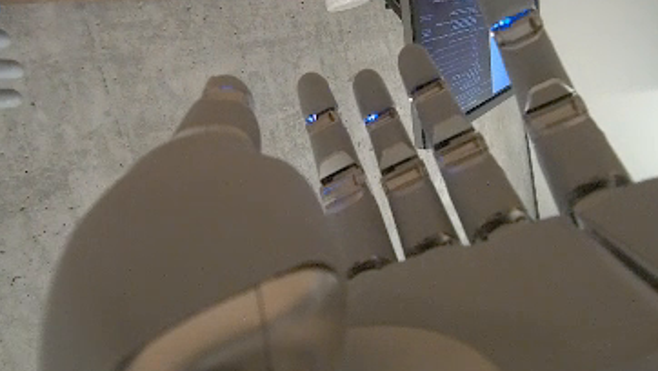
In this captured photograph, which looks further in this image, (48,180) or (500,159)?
(500,159)

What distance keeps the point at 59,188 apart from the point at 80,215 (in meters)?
0.058

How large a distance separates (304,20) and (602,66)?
1.517 metres

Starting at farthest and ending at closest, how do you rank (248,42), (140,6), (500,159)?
(500,159)
(248,42)
(140,6)

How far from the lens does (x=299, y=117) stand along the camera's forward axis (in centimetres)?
109.4

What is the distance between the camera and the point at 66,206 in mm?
737

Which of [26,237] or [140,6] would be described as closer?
[26,237]

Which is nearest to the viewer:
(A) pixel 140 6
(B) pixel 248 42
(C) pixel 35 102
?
(C) pixel 35 102

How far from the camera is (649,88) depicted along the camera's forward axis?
5.637ft

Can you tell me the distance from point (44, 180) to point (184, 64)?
335 mm

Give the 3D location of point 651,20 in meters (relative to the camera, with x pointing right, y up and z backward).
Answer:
(1.363, 0.640, -1.626)

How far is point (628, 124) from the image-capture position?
1823mm

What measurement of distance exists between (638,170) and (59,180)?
224.8cm

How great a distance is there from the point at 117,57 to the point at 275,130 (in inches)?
15.42

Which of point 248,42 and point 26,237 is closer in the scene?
point 26,237

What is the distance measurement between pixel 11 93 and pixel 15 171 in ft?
1.453

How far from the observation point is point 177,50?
85.8 cm

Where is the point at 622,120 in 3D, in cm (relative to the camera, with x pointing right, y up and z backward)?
(137.0, 28.0, -183.5)

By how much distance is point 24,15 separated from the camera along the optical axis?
68.1cm

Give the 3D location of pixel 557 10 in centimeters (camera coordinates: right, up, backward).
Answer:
(109.2, 77.4, -184.7)

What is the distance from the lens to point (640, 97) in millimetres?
1752

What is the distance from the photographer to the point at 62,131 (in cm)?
72.7

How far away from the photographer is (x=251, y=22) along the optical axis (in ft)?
3.201
